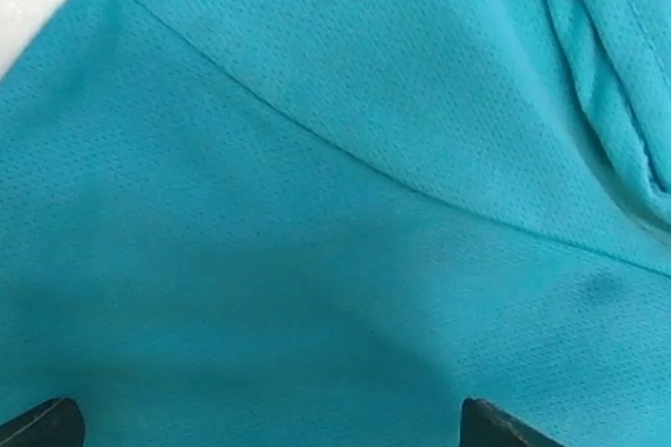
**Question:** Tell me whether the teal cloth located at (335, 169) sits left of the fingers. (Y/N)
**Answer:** N

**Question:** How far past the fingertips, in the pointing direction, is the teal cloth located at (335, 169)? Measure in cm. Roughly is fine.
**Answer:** 3 centimetres

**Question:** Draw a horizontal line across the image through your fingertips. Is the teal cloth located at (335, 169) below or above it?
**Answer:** above

